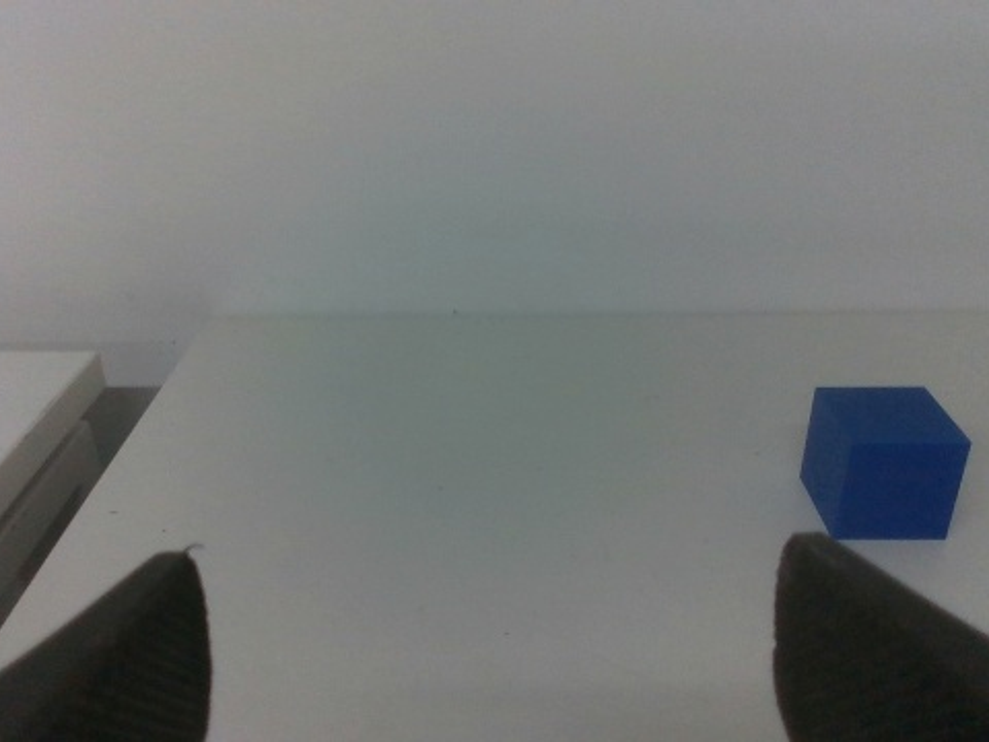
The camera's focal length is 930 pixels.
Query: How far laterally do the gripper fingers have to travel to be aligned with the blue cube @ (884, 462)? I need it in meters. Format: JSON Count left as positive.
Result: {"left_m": -0.174}
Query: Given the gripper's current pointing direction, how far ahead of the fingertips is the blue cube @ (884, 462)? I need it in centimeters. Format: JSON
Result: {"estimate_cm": 25.3}
